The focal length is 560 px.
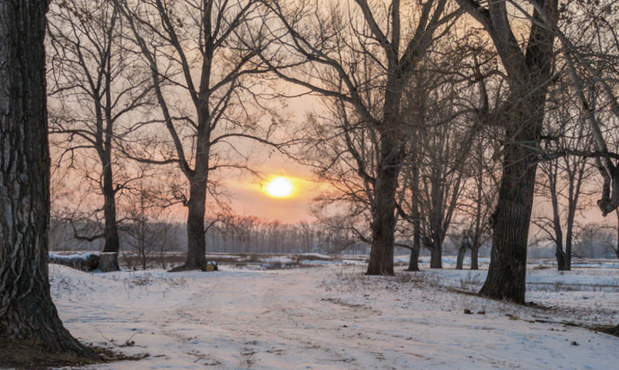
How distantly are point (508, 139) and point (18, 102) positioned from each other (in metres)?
6.97

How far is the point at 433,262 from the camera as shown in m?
35.9

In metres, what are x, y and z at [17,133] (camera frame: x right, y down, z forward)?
(-2.68, -0.48, 5.24)

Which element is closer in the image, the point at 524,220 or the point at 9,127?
the point at 9,127

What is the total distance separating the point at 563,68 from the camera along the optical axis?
26.6 ft

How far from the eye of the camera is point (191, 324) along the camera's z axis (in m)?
7.69

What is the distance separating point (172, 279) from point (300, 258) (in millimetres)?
45360

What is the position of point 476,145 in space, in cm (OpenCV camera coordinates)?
(321, -77, 1053)

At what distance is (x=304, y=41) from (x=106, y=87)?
12.5 metres

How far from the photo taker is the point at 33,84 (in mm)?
5442

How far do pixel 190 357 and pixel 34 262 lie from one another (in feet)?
5.58

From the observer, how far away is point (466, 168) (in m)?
11.7

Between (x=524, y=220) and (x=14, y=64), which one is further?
(x=524, y=220)

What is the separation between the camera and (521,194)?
39.2ft

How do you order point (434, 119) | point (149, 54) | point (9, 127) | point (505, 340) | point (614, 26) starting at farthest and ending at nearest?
point (149, 54) → point (434, 119) → point (614, 26) → point (505, 340) → point (9, 127)

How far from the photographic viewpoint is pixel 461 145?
415 inches

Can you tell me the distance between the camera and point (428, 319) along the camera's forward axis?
8247 millimetres

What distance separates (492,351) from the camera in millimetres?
6219

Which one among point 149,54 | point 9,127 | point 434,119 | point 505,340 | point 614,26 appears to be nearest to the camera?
point 9,127

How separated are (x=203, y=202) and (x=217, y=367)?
59.7 ft

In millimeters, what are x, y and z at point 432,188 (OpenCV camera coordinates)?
(7593, 243, 33931)

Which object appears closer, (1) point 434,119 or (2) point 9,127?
(2) point 9,127

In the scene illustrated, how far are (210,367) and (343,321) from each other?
136 inches
